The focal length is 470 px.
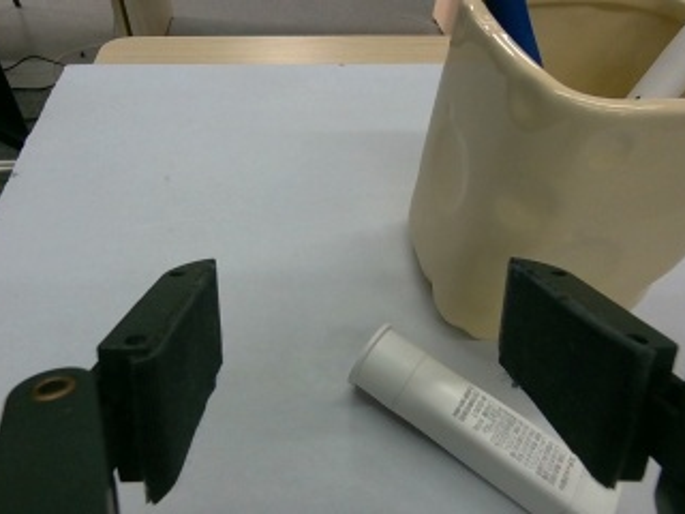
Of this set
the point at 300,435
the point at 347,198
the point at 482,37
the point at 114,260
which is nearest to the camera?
the point at 482,37

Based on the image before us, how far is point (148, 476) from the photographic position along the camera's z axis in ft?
0.227

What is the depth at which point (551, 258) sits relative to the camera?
0.488 ft

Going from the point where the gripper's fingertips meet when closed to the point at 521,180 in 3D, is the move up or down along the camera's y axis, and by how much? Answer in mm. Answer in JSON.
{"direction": "up", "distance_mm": 29}

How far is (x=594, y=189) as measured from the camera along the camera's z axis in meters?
0.129

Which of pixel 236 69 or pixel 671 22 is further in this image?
pixel 236 69

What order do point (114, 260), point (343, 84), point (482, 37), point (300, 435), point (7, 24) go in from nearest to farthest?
point (482, 37), point (300, 435), point (114, 260), point (343, 84), point (7, 24)

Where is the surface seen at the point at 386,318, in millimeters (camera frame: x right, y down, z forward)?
(19, 26, 203)

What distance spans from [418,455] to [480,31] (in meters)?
0.141

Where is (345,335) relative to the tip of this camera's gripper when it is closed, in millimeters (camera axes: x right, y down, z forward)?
(-3, 25, 82)

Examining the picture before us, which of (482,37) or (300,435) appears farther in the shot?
(300,435)

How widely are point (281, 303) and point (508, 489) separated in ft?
0.363

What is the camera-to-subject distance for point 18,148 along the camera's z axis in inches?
46.75

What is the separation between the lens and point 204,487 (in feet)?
0.497

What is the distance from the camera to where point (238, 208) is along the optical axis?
24.1cm

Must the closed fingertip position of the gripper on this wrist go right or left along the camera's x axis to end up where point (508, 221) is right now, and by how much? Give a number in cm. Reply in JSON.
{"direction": "right", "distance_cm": 4.6}

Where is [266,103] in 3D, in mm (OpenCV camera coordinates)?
(-51, -103, 310)

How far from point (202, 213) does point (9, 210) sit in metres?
0.098

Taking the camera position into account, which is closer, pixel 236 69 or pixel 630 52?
pixel 630 52

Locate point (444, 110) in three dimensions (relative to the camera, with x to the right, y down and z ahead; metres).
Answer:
(0.037, -0.053, 0.170)

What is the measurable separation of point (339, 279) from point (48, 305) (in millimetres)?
127

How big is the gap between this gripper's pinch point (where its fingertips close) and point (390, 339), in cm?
5.8

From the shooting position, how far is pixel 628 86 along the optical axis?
7.34 inches

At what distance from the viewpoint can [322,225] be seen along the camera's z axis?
237 mm

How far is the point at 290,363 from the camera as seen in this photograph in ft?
0.606

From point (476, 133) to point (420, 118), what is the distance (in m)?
0.175

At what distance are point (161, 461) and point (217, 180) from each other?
203 millimetres
